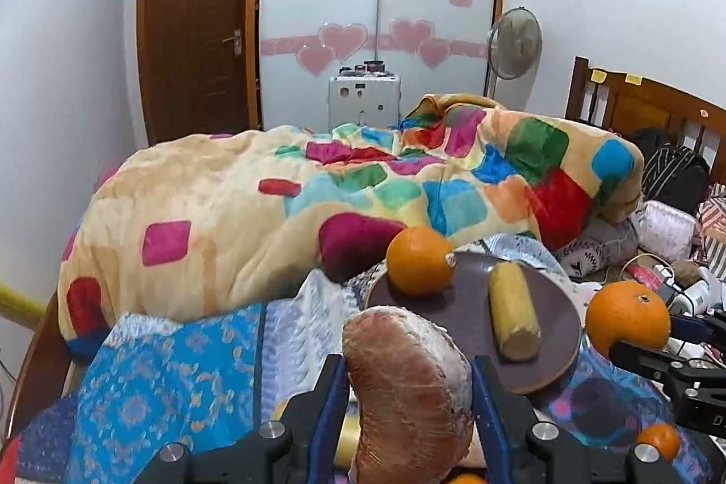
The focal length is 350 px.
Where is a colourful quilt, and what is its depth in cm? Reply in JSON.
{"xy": [202, 226], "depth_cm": 48.4}
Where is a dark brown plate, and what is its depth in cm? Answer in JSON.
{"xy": [461, 311], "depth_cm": 32.5}
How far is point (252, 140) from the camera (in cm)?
83.8
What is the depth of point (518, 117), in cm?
74.9
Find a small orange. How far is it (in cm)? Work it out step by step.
Location: (420, 254)
Edge pixels: (386, 261), (455, 261)
Size in pixels = 455 − 386 = 69 px
Real size ≈ 6.3 cm
Depth = focal length × real size / size in pixels = 350 × 6.3 / 69 = 32.0 cm
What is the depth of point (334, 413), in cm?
8.8
